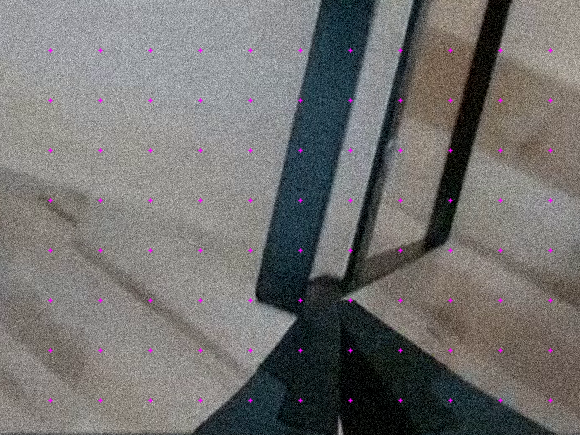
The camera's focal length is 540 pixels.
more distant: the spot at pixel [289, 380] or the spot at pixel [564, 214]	the spot at pixel [564, 214]
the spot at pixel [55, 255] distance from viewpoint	37.3 cm
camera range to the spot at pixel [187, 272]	33.0 cm
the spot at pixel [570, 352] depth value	24.8 cm
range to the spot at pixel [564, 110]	24.4 cm
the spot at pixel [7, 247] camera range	39.1 cm
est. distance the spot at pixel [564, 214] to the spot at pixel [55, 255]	31.6 cm
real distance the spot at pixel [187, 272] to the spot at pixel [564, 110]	22.1 cm
